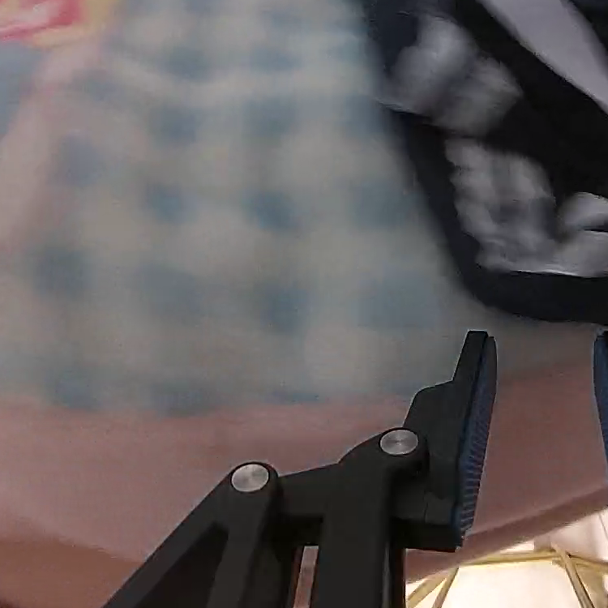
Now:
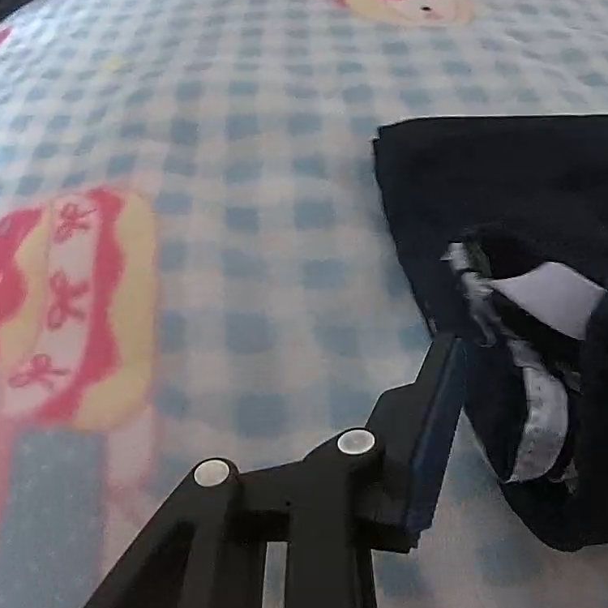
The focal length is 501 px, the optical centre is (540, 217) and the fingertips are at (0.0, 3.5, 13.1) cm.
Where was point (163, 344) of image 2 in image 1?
[119, 9]
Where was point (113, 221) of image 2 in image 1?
out of view
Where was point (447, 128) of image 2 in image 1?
out of view
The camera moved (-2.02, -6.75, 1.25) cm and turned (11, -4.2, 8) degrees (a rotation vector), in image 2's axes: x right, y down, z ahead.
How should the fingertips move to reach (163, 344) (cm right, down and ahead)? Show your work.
Match in image 1: (119, 9)
Lens distortion: too large to triangulate
Depth ≈ 12.2 cm
Right of the camera ≈ -12.0 cm
Down from the camera ≈ 4.0 cm
From the fingertips = (right, down, depth) − fingertips = (-12.0, 4.0, 12.2) − (0.0, 3.5, 13.1) = (-12.0, 0.5, -0.9) cm
Between the fingers? no
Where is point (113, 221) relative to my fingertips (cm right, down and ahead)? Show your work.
Match in image 1: out of view, so can't triangulate
Depth ≈ 14.1 cm
Right of the camera ≈ -16.6 cm
Down from the camera ≈ 0.2 cm
From the fingertips = (right, down, depth) − fingertips = (-16.6, 0.2, 14.1) − (0.0, 3.5, 13.1) = (-16.6, -3.3, 1.0) cm
Between the fingers? no
